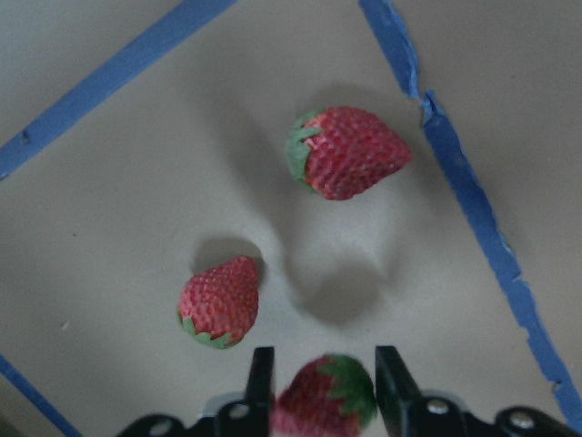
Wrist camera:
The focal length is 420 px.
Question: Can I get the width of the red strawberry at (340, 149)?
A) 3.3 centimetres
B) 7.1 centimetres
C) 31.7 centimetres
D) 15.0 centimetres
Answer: A)

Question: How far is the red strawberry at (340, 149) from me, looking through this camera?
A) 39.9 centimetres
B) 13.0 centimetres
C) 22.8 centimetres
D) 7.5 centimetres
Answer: B)

